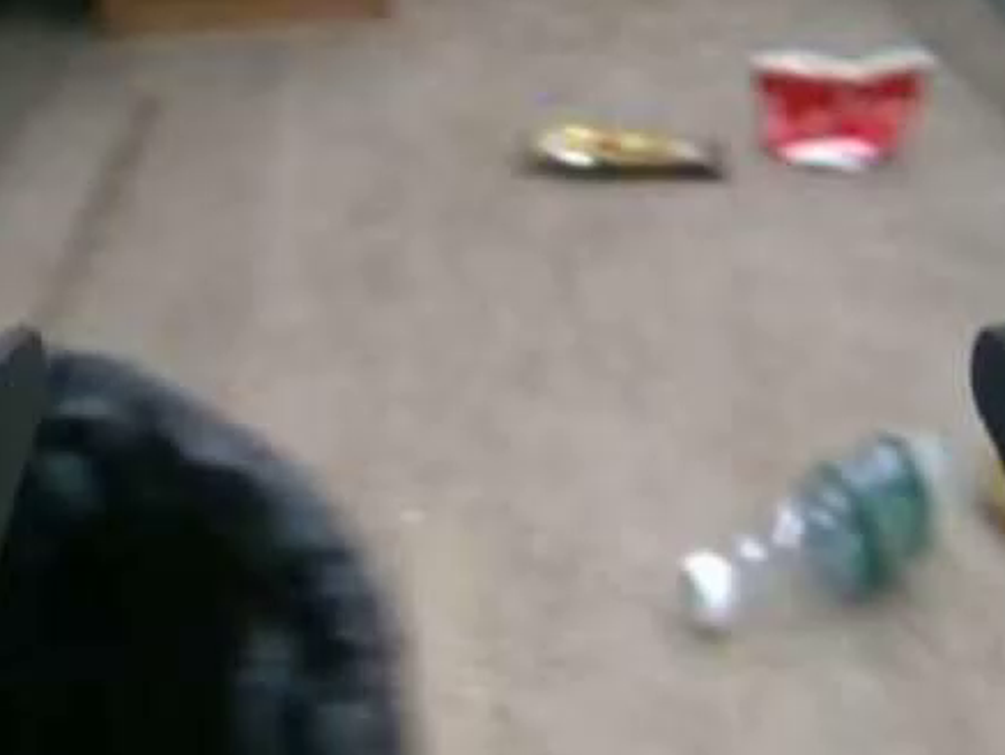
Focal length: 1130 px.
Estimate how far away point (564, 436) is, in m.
0.83
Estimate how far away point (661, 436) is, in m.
0.82
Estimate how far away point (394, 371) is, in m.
0.90
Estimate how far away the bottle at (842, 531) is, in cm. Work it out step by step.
Physical size ~ 16.3 cm
Edge pixels: (689, 609), (944, 481)
Apparent size = sqrt((944 - 689)**2 + (609 - 481)**2) = 285 px
Depth = focal length * physical size / apparent size = 1130 * 16.3 / 285 = 64.6 cm
